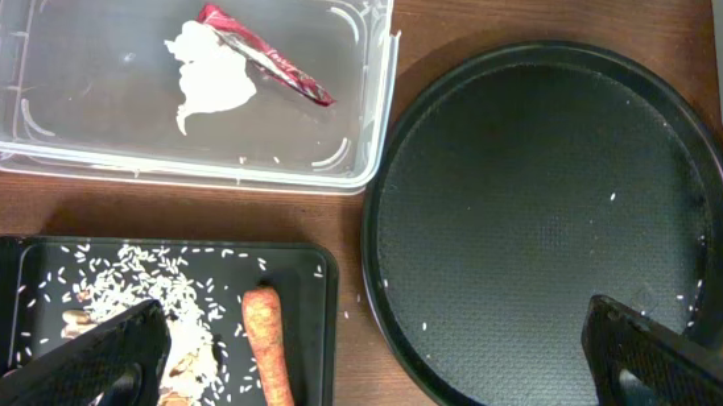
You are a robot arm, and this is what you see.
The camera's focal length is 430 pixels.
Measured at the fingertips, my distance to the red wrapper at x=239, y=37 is 31.6 cm.
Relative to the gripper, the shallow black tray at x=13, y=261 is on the left.
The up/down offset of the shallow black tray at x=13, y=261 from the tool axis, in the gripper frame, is 14.2 cm down.
